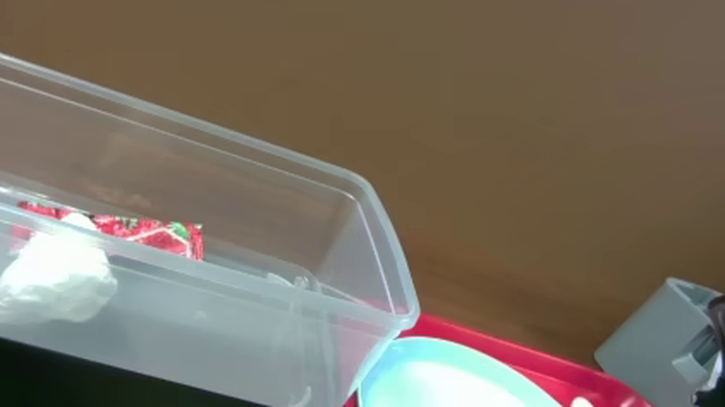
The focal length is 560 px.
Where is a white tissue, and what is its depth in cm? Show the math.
Pixel: (57, 284)
Opposite edges: (13, 263), (83, 320)
Size in pixels = √((83 - 13)² + (320 - 263)²) = 90 px
True size ≈ 4.1 cm
Depth = focal length × true size / size in pixels = 560 × 4.1 / 90 = 25.5 cm
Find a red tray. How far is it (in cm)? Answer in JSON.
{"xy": [569, 380], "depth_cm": 48.2}
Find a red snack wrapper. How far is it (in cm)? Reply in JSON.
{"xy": [176, 237], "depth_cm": 42.4}
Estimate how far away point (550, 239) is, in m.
0.668
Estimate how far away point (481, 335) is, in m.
0.470
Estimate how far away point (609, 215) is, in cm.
65.4
